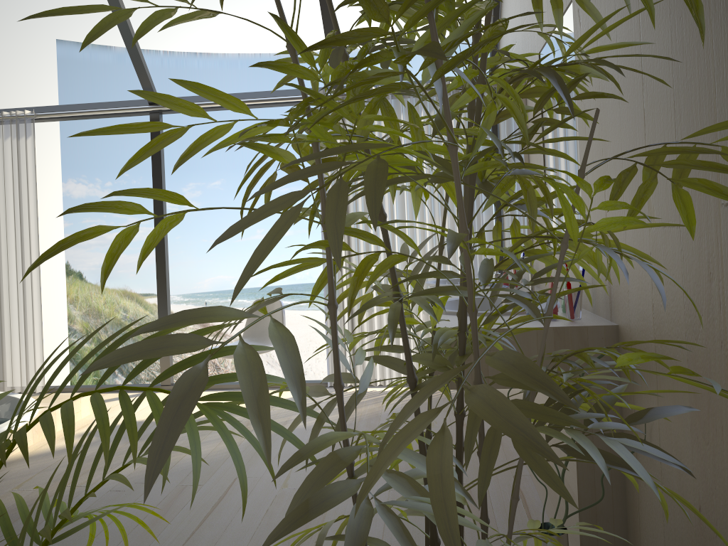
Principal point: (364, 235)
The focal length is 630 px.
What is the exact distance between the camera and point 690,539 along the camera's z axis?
1.35 meters

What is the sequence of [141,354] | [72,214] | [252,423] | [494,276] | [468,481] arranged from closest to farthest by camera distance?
1. [252,423]
2. [141,354]
3. [468,481]
4. [494,276]
5. [72,214]

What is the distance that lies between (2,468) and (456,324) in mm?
2517

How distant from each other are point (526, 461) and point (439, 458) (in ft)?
0.59

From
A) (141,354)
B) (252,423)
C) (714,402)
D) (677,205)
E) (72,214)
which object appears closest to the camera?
(252,423)

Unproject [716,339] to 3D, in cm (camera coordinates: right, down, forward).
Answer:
(66, 20, 118)

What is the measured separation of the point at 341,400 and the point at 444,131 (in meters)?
0.34

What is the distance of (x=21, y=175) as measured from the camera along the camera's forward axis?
182 inches

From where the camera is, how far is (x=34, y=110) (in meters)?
4.74

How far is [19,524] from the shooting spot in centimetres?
245

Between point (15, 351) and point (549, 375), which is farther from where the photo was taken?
point (15, 351)

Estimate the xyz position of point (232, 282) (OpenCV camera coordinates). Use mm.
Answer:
(-3060, 1105, 14683)

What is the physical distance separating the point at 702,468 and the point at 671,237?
48cm

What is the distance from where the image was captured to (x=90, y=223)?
13520 mm

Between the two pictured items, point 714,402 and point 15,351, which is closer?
point 714,402

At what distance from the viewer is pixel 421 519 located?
7.68ft

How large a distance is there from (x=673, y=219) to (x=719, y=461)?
494mm

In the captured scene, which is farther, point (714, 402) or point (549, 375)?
point (714, 402)

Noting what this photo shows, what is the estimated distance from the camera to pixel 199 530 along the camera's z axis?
2.33 m

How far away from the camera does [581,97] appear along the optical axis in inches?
28.9

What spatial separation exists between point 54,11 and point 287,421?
3302mm

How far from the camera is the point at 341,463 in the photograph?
0.59 metres

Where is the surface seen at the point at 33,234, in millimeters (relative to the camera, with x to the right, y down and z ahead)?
(-2429, -7, 4628)
